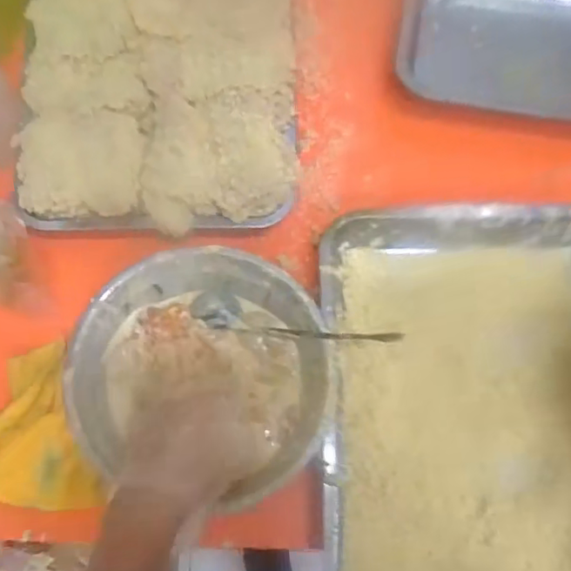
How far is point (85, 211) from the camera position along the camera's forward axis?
54.5 cm

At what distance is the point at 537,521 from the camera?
483 mm

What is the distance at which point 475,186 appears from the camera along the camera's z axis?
63.9 cm

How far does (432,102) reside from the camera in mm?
653

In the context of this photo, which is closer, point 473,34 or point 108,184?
point 108,184

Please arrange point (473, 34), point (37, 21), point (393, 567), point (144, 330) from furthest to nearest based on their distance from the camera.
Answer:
point (473, 34), point (37, 21), point (144, 330), point (393, 567)

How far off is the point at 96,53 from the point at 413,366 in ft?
1.439

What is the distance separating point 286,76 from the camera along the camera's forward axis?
57.0 cm

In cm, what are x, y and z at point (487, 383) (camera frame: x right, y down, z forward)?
(19.8, 9.9, 53.5)

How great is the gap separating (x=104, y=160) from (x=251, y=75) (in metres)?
0.161

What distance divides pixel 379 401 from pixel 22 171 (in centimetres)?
42.1

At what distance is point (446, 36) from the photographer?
0.676 metres

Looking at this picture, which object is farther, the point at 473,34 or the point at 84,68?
the point at 473,34

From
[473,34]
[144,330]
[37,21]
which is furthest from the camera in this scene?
[473,34]

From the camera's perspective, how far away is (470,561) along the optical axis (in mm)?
463

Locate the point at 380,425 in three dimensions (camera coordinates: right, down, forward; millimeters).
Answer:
(89, 132, 496)

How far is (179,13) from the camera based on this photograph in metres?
0.555

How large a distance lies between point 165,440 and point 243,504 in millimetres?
109

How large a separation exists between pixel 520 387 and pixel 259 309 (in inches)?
10.47

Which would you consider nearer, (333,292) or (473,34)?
(333,292)

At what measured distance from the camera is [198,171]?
0.525m

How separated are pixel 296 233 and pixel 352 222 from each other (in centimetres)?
6.5

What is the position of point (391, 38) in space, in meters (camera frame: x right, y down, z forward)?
(0.119, -0.277, 0.675)
